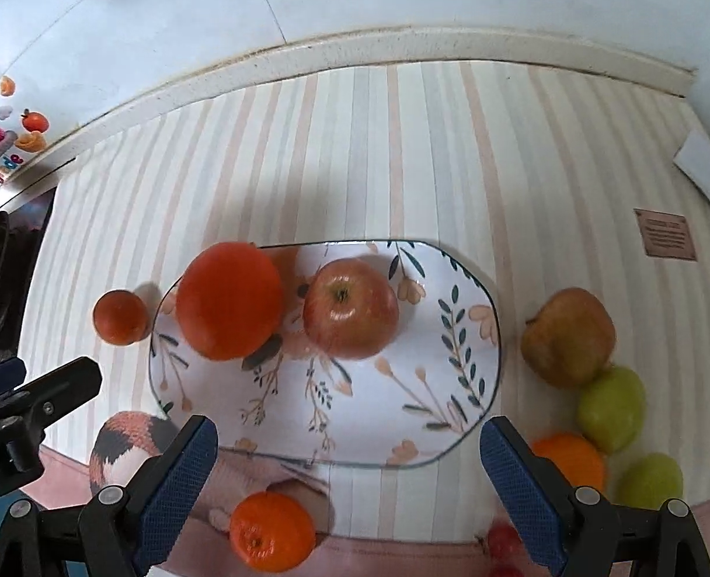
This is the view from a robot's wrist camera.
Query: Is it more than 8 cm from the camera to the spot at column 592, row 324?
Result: yes
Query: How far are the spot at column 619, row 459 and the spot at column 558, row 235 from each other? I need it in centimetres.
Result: about 19 cm
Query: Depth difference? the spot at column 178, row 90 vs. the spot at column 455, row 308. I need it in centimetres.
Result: about 14 cm
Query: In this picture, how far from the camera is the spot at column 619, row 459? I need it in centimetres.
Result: about 20 cm
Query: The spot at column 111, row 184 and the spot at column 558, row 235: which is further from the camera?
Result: the spot at column 111, row 184
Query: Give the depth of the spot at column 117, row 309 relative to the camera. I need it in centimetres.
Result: about 27 cm
